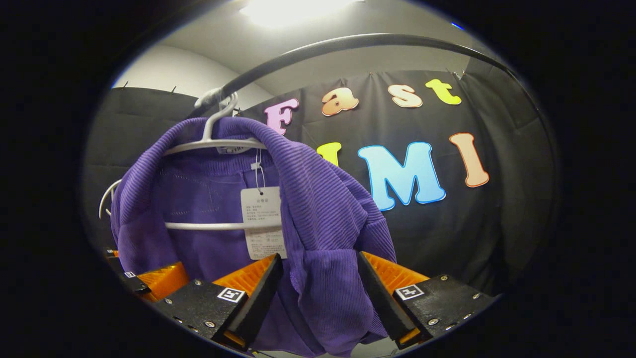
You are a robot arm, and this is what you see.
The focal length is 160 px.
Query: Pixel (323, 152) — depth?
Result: 77.5 cm
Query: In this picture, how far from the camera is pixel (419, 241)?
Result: 47.1 cm
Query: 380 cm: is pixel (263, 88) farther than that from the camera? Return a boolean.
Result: false
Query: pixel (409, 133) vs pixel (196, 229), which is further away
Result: pixel (409, 133)
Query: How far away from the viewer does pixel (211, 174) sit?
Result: 14.6 cm
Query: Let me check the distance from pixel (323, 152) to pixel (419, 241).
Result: 62.4 cm
